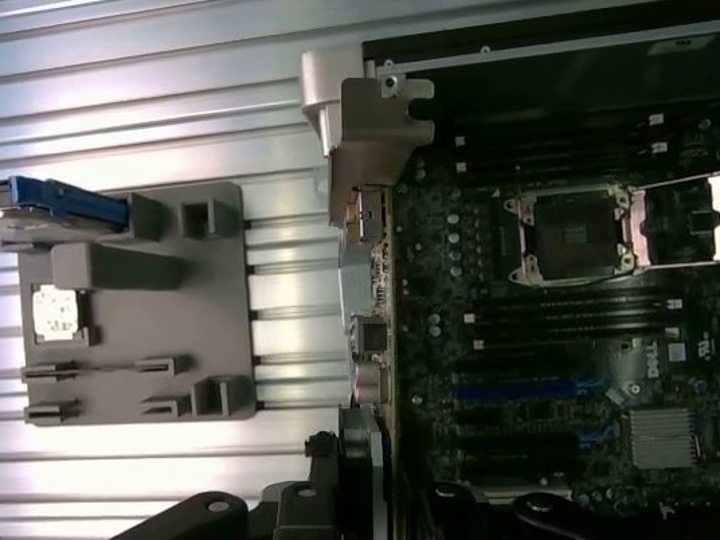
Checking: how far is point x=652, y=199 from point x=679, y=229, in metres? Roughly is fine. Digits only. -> 0.03
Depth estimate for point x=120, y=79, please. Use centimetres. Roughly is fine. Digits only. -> 48
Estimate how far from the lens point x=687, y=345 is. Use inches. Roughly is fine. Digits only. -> 16
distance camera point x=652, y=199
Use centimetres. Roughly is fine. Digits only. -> 41
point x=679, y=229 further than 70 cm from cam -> No.
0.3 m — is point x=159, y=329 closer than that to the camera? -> No.
